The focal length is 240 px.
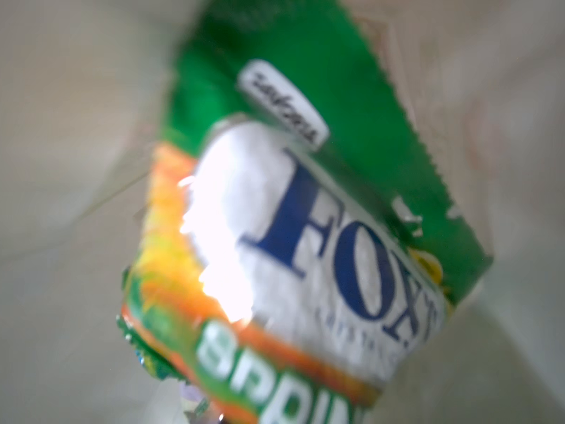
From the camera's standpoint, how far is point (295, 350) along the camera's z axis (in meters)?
0.056

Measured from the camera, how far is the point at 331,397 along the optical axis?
0.058 meters

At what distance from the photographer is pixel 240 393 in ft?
0.174

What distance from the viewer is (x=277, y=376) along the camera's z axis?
0.054 m

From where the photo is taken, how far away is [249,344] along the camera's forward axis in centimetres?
5.4

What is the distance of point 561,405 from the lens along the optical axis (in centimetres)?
12.7

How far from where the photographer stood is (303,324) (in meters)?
0.058

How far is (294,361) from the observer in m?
0.055

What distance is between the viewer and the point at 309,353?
0.057 meters
